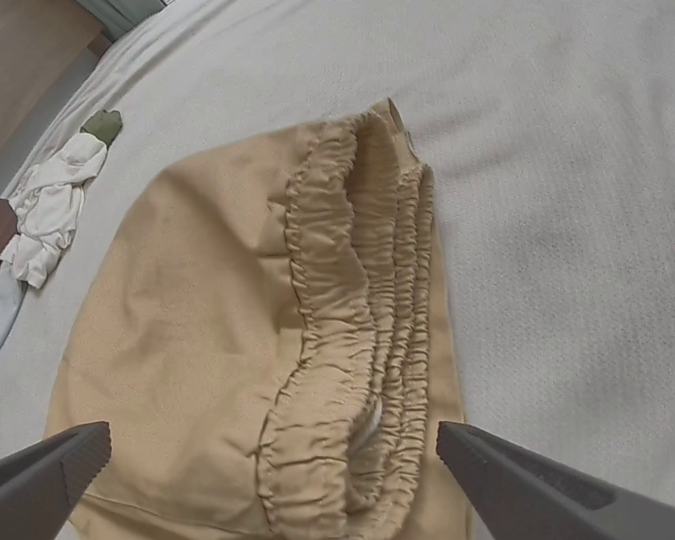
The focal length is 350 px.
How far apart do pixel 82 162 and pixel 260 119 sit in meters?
0.32

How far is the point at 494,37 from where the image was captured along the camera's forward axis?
203 mm

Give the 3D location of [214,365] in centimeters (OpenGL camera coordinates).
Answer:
(-4.8, -3.9, -13.3)

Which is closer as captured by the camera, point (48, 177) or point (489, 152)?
point (489, 152)

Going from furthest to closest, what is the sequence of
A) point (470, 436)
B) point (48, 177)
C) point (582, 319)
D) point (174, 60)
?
point (174, 60) > point (48, 177) > point (582, 319) > point (470, 436)

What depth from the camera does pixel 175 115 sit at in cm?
36.8

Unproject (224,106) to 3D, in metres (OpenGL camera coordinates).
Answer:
(-0.107, 0.162, -0.317)

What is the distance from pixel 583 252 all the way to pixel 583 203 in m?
0.02

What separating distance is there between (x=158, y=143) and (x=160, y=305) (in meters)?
0.28

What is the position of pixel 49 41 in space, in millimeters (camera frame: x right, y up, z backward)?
(-948, 782, -810)

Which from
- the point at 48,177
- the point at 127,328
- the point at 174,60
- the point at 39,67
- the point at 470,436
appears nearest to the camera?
the point at 470,436

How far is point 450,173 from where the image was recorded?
0.17m

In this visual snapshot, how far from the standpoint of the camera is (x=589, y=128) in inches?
5.74

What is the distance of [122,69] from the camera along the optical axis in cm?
66.4

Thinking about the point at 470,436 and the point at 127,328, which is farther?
the point at 127,328

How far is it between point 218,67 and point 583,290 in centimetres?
42.7

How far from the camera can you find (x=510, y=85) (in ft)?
0.58

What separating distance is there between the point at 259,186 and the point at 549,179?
5.10 inches

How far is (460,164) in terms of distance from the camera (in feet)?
0.56

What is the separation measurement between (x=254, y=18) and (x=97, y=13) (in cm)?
111.2

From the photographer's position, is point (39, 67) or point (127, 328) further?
point (39, 67)

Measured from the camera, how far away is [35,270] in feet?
1.07

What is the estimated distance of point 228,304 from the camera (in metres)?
0.14
